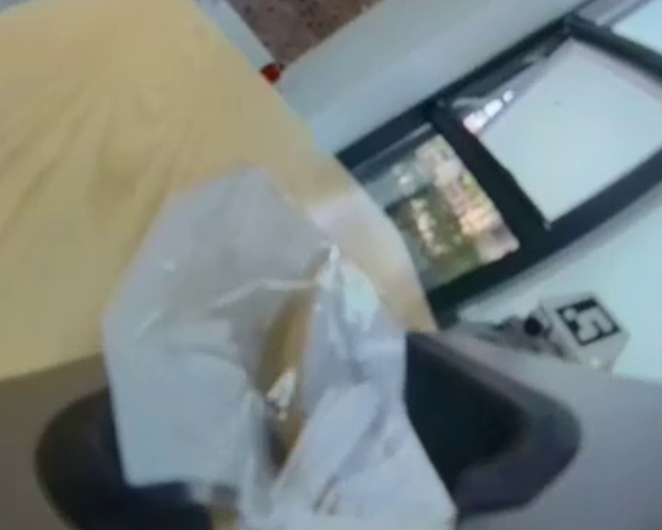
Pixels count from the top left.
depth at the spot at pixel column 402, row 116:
138.0 centimeters
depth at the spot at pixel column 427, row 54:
113.5 centimeters
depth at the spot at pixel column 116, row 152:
11.8 centimeters
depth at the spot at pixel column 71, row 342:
8.0 centimeters
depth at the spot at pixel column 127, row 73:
13.6 centimeters
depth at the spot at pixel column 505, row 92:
128.6 centimeters
